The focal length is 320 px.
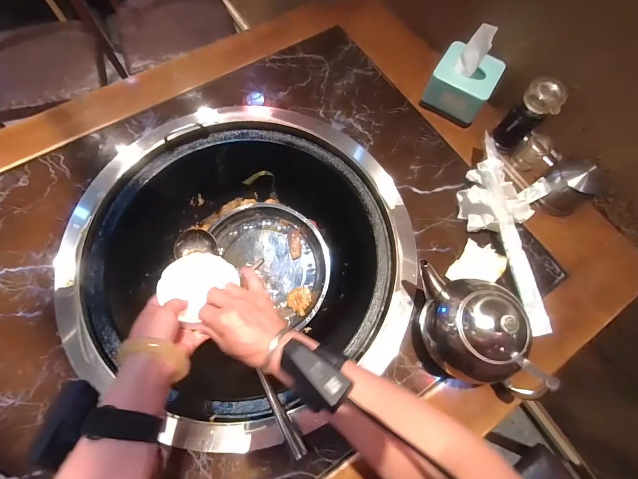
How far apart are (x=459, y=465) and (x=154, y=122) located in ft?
2.30

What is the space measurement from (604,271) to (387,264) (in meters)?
0.38

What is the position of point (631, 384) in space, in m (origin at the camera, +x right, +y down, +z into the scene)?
(0.780, 0.361, 0.793)

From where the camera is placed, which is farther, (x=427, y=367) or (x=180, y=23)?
(x=180, y=23)

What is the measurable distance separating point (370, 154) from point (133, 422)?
1.760ft

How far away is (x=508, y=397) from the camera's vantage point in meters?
0.48

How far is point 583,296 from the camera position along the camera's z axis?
56.1 centimetres

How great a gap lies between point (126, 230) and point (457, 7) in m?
0.80

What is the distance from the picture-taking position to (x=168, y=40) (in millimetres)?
1144

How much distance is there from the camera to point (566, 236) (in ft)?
1.98

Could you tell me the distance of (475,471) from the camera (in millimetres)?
222

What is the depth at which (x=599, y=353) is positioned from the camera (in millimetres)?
864

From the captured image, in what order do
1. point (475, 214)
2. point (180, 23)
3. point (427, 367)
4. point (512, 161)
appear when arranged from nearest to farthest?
point (427, 367), point (475, 214), point (512, 161), point (180, 23)

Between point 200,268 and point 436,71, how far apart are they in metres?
0.56

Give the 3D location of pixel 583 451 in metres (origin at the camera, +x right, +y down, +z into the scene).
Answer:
(0.897, 0.720, 1.077)

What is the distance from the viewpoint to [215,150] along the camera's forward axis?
0.66 metres

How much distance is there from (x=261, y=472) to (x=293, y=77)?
71.5cm

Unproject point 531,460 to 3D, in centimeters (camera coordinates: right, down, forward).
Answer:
(52.9, 55.0, 79.2)

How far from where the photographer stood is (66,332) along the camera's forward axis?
485 millimetres

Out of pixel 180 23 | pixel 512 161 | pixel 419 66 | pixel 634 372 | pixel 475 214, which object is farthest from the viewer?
pixel 180 23

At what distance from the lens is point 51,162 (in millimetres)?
584

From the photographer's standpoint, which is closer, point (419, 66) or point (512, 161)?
point (512, 161)

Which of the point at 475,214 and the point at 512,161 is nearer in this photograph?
the point at 475,214
